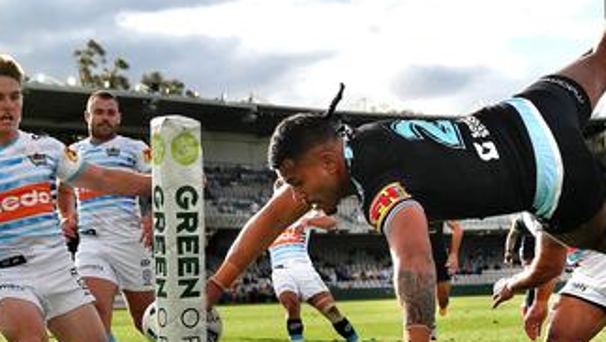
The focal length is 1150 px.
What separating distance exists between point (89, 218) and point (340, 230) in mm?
57315

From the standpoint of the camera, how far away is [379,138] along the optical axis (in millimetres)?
5108

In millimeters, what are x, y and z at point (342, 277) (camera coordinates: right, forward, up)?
(2241, 65084, -6024)

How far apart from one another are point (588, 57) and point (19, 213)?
3360 millimetres

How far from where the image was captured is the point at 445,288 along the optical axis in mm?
15682

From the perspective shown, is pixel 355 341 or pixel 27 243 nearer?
pixel 27 243

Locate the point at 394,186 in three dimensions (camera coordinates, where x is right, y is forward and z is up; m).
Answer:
(0.39, 4.81, -0.07)

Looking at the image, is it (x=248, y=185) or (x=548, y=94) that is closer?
(x=548, y=94)

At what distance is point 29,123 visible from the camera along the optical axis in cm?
6170

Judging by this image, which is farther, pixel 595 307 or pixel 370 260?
pixel 370 260

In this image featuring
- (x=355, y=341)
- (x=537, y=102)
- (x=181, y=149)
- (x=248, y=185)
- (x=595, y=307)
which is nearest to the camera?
(x=181, y=149)

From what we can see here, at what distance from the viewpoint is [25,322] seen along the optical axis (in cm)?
633

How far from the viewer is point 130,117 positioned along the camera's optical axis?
2452 inches

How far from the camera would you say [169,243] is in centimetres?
468

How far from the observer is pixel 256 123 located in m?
67.4

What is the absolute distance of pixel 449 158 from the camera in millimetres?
5156

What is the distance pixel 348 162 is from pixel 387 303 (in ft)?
119

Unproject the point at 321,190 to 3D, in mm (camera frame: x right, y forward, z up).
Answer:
(83, 5048, -87)

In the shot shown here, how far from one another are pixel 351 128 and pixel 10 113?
2317 mm

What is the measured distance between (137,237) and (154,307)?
5.39 m

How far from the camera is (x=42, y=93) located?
56.2 m

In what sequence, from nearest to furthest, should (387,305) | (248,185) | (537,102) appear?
(537,102) → (387,305) → (248,185)

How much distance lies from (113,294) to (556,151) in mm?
5322
